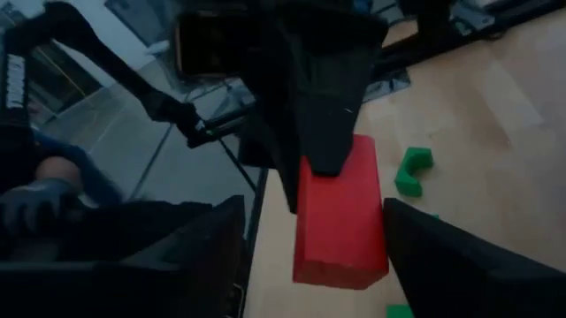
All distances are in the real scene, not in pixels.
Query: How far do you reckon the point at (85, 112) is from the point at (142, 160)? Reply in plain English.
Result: The real-world distance between the point at (85, 112) and the point at (142, 160) is approximately 2504 millimetres.
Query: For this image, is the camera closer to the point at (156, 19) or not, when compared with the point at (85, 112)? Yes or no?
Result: Yes
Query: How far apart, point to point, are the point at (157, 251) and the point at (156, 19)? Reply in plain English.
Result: The Euclidean distance from the point at (157, 251) to the point at (156, 19) measures 2268 millimetres.
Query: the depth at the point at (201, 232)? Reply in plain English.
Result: The point at (201, 232) sits 74 millimetres from the camera.
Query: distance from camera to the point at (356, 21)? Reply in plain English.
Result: The distance from the camera to the point at (356, 21) is 131 millimetres.
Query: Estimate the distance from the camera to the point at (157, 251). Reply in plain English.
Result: The point at (157, 251) has a depth from the camera of 65 millimetres.
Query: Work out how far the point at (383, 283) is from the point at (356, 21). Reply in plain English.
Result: The Euclidean distance from the point at (383, 283) to the point at (356, 21) measures 299 millimetres.
